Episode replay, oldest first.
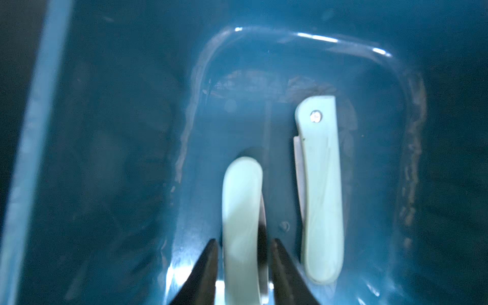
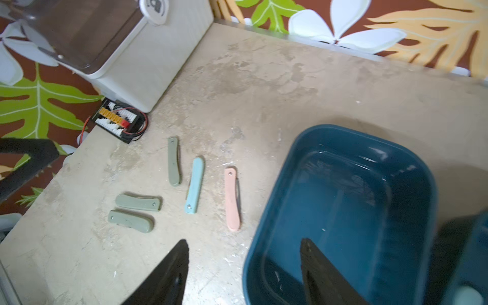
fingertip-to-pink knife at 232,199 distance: 20cm.
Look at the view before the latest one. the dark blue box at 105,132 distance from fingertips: 8cm.
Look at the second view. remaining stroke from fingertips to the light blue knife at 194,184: 19cm.
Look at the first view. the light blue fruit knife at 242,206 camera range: 9cm.
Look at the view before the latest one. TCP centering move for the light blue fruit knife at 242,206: Left 0cm / up 2cm.
